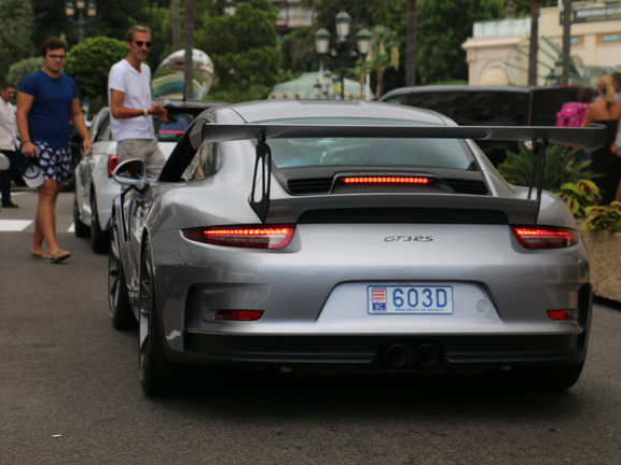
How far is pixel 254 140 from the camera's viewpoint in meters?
4.51

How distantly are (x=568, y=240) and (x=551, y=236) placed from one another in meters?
0.10

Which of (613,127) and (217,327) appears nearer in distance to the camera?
(217,327)

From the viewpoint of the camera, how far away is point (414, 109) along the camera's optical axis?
17.5 ft

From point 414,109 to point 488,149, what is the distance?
24.7ft

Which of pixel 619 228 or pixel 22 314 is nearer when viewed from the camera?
pixel 22 314

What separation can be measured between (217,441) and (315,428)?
415 millimetres

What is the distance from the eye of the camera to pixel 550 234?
404 centimetres

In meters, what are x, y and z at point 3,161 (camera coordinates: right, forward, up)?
(-3.08, 10.14, 0.71)

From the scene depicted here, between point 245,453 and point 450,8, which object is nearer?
point 245,453

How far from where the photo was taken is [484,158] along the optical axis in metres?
4.71

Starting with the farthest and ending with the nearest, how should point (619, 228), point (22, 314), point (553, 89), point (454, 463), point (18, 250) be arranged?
1. point (553, 89)
2. point (18, 250)
3. point (619, 228)
4. point (22, 314)
5. point (454, 463)

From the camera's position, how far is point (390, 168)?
14.2ft

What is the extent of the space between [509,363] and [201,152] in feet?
6.03

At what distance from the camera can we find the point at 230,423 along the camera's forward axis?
4.06 metres

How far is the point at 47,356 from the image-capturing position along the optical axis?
212 inches

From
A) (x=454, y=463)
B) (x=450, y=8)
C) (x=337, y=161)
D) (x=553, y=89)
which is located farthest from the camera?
(x=450, y=8)

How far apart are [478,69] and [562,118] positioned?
60.5 meters

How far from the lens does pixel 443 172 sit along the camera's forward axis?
14.3ft

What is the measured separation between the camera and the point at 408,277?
3809 mm

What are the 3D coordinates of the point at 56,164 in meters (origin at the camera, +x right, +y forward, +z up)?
(-2.27, 9.03, 0.61)

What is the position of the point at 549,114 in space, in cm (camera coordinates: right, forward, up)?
(310, 1319, 153)

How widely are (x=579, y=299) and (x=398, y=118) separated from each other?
1.33m
